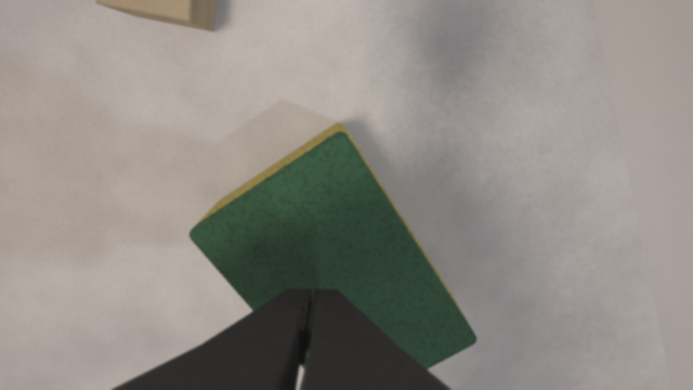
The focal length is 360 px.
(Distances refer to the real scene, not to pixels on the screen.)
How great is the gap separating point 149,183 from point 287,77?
0.226 feet

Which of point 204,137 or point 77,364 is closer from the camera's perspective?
point 204,137

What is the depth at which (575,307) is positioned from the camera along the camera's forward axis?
168 millimetres

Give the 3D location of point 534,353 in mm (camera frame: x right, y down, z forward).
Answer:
(92, 78, 175)

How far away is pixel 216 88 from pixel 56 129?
62 mm

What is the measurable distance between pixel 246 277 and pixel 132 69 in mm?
85

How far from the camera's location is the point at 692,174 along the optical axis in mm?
153

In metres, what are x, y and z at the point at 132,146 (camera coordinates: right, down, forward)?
(-0.082, -0.018, 0.137)

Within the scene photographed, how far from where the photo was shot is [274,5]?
124 millimetres

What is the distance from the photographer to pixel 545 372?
7.03 inches

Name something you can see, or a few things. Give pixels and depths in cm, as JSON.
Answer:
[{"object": "sponge", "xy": [334, 246], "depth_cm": 11.8}]

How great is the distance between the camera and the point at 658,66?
0.454 ft

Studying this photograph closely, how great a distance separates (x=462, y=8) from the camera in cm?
12.7

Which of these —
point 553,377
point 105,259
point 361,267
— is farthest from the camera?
point 553,377

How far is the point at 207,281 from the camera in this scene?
6.11 inches

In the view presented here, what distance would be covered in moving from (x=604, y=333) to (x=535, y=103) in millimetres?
120

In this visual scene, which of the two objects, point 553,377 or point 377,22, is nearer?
point 377,22

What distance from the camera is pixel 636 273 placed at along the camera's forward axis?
16.3cm
